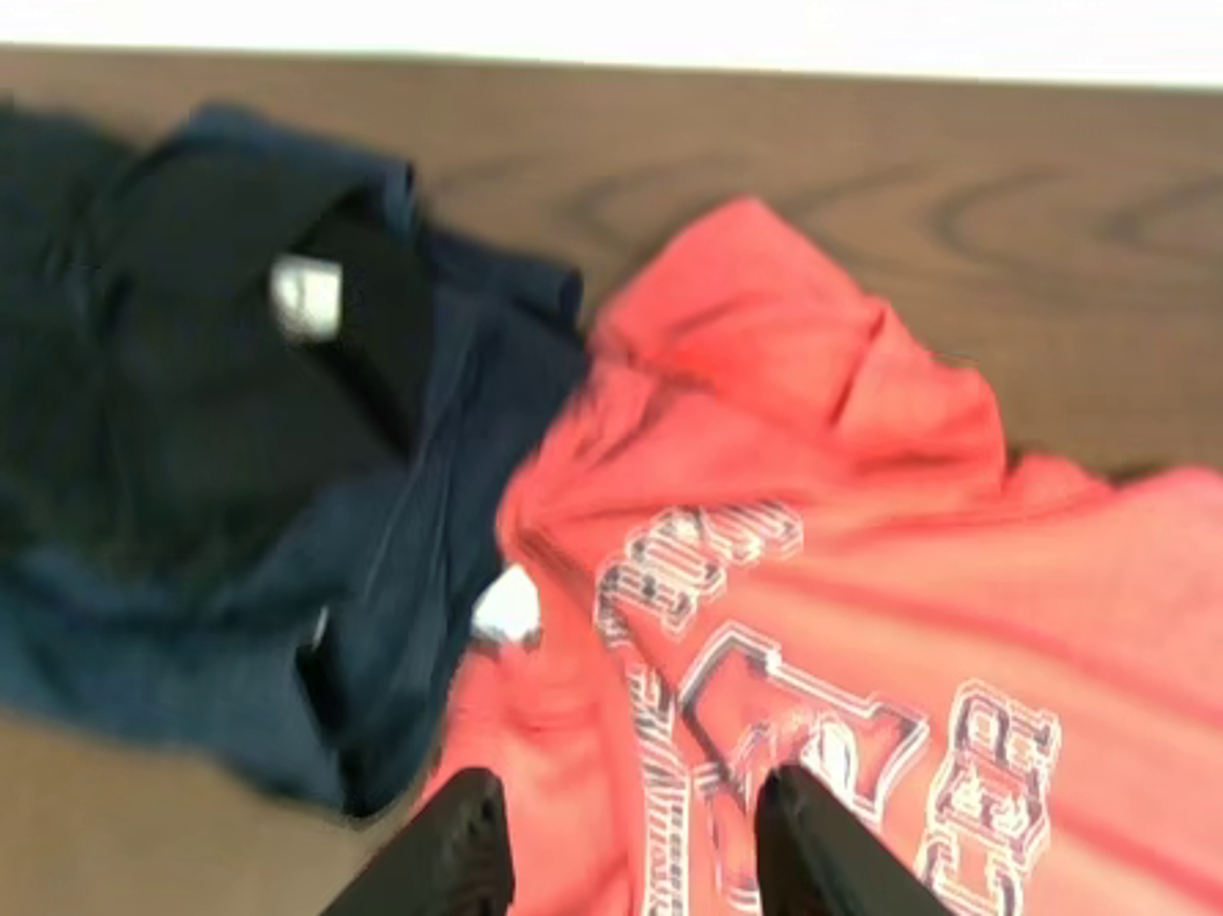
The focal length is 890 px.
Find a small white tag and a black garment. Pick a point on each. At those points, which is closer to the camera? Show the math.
Small white tag: at (303, 278), depth: about 34.6 cm
Black garment: at (75, 401), depth: about 29.9 cm
Compare the depths: 29.9 < 34.6
Closer: black garment
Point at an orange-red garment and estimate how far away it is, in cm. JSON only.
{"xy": [1136, 689], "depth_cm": 43.0}
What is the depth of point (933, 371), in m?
0.457
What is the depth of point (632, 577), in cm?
42.1
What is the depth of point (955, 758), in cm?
41.2
